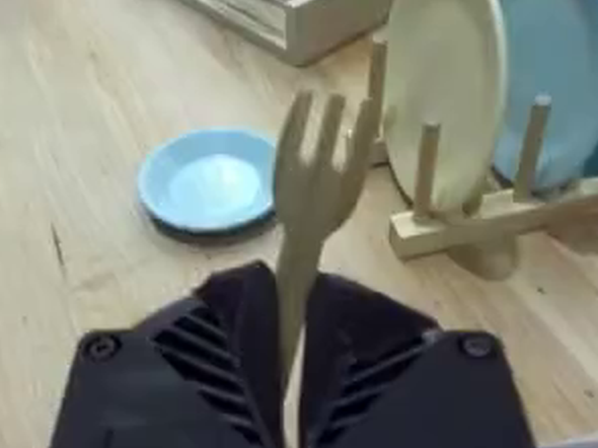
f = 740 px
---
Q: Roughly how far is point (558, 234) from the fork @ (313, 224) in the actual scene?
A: 204 millimeters
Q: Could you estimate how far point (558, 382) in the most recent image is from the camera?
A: 299 millimeters
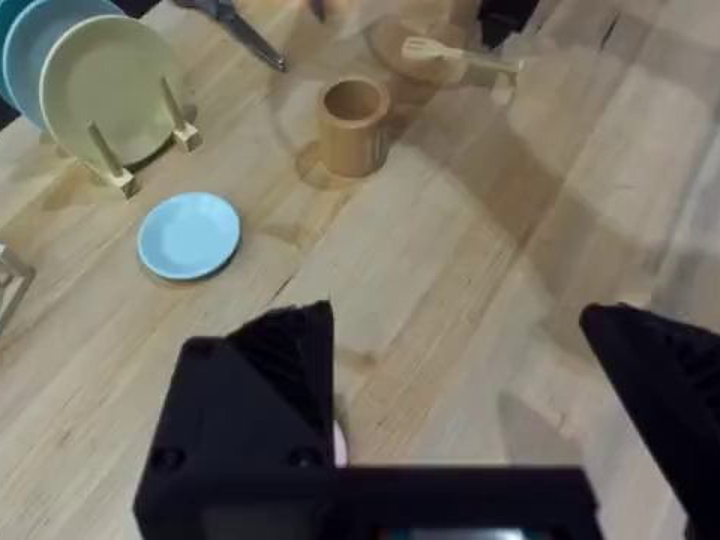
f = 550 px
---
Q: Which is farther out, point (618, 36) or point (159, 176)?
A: point (618, 36)
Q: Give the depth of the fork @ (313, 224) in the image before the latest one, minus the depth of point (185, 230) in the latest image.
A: -235 millimeters
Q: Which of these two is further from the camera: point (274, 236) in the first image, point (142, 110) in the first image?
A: point (142, 110) in the first image
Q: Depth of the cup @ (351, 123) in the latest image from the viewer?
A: 409 millimeters
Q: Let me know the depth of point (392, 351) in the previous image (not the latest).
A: 145 millimeters
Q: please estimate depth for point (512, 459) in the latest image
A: 347 millimeters
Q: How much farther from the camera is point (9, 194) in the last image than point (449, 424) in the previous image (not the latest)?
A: 327 millimeters
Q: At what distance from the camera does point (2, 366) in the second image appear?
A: 376 millimeters
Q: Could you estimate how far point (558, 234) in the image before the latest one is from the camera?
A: 358 millimeters
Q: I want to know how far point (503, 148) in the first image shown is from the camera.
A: 367 millimeters
